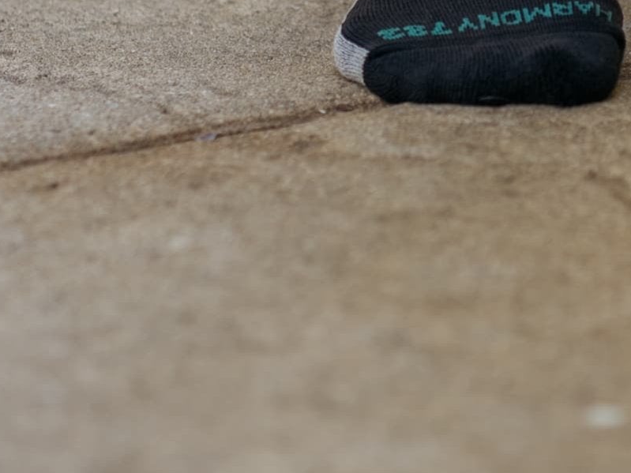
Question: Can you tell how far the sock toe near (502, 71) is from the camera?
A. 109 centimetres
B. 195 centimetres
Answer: A

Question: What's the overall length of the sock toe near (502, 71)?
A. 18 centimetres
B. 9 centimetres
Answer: B

